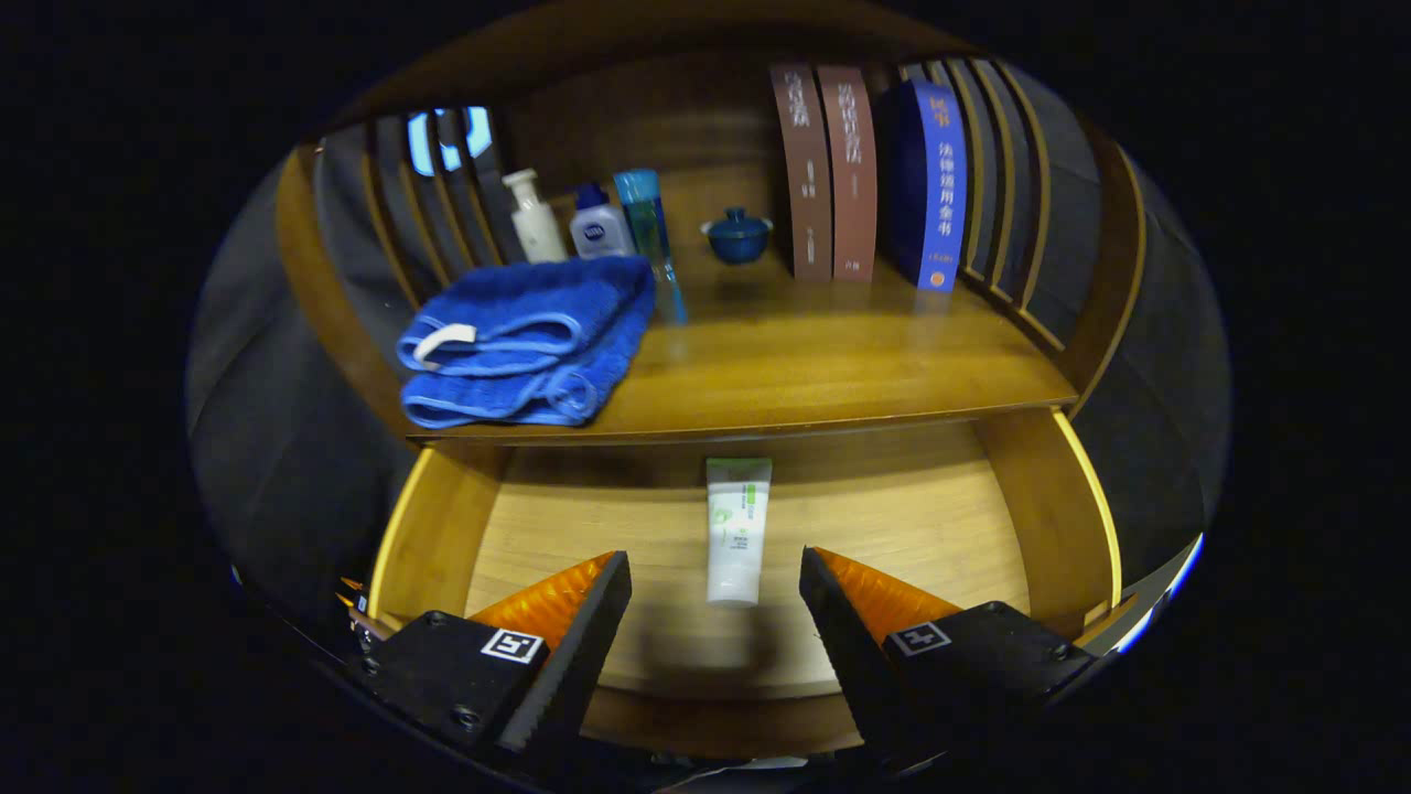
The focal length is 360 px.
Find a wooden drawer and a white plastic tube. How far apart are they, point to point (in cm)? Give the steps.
Wooden drawer: pixel (962, 505), depth ≈ 24.6 cm
White plastic tube: pixel (736, 475), depth ≈ 28.9 cm
Offset across the image ≈ 19.8 cm
Depth offset = 28.9 − 24.6 = 4.3 cm
Straight-line distance = √(offset across the image² + depth offset²) = √(19.8² + 4.3²) = 20.3 cm
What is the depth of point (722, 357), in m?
0.236
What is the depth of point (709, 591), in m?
0.223
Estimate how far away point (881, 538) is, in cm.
24.2
